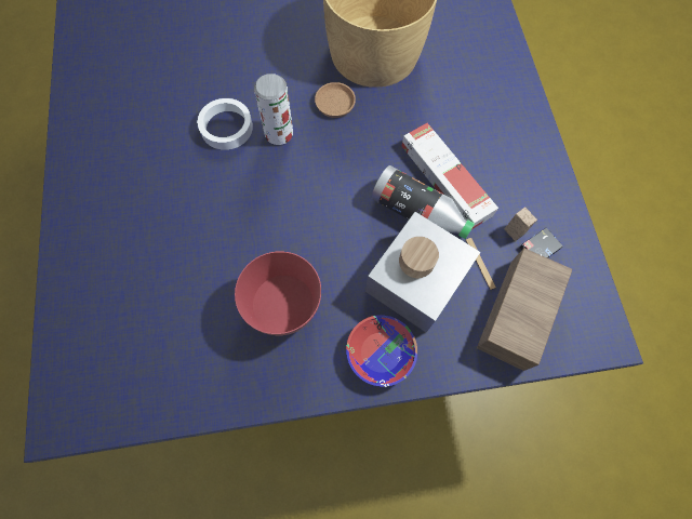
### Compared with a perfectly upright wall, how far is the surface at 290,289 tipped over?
About 90 deg

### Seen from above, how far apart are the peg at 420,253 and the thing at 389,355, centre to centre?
About 13.6 cm

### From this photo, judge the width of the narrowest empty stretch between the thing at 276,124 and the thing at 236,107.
About 2.5 cm

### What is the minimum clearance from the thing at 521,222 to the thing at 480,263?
About 6.2 cm

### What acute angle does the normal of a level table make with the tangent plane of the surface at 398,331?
About 44 deg

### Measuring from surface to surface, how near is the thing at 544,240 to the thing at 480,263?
About 7.1 cm

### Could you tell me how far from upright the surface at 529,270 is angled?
About 90 deg

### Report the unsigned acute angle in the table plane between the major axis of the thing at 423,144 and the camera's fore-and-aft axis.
About 35 deg

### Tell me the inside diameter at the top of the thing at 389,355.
About 10.2 cm

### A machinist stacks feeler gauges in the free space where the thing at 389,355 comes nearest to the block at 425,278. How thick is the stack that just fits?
About 1.6 cm

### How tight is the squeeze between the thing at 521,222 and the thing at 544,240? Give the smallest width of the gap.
About 1.2 cm

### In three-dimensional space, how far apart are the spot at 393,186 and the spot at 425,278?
About 17.1 cm

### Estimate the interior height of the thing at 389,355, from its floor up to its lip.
About 2.1 cm

